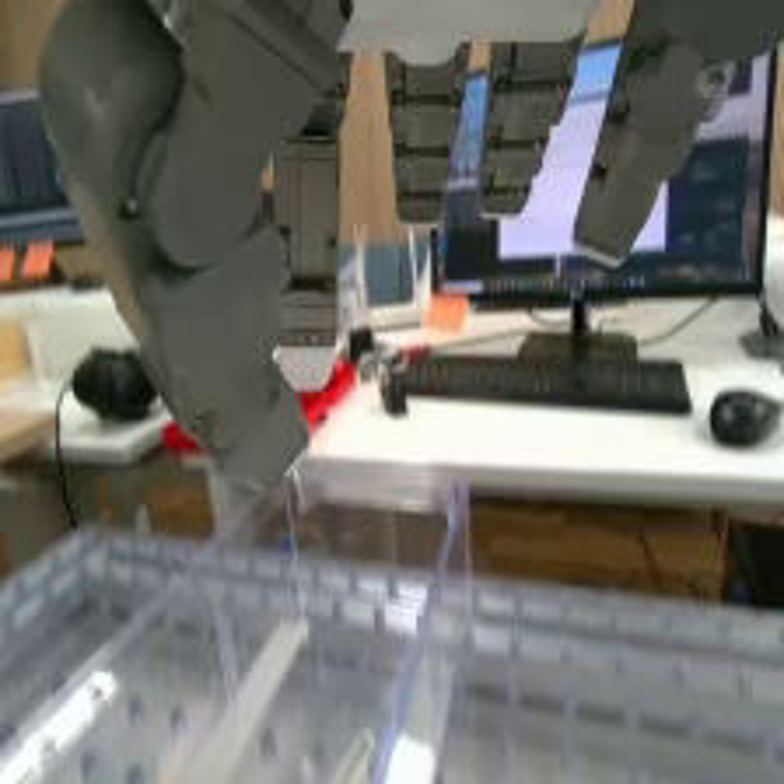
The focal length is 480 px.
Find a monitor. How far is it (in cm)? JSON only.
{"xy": [705, 236], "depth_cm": 75.5}
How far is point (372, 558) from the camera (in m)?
0.264
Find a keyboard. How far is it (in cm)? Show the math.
Pixel: (656, 386)
Edge pixels: (407, 369), (687, 389)
Span in pixels = sqrt((687 - 407)^2 + (389 - 369)^2) = 281 px
Real span ≈ 42.4 cm
Depth = focal length * real span / span in pixels = 480 * 42.4 / 281 = 72.4 cm
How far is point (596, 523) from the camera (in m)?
1.756
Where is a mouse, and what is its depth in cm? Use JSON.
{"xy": [740, 418], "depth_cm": 53.0}
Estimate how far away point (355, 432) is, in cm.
66.7
